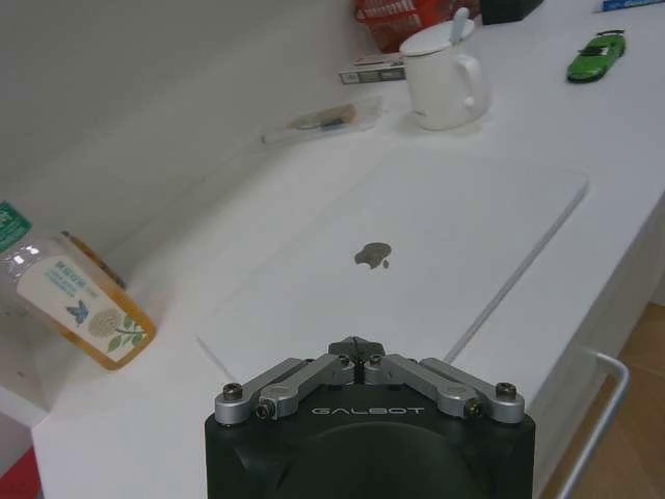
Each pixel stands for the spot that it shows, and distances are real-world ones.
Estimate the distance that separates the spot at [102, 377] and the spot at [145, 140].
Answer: 13.9 inches
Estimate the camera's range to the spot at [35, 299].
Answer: 13.1 inches
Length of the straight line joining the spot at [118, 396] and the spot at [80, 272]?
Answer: 4.6 inches
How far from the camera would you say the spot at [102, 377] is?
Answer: 15.6 inches
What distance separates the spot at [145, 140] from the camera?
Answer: 23.5 inches
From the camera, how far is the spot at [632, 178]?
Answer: 13.0 inches
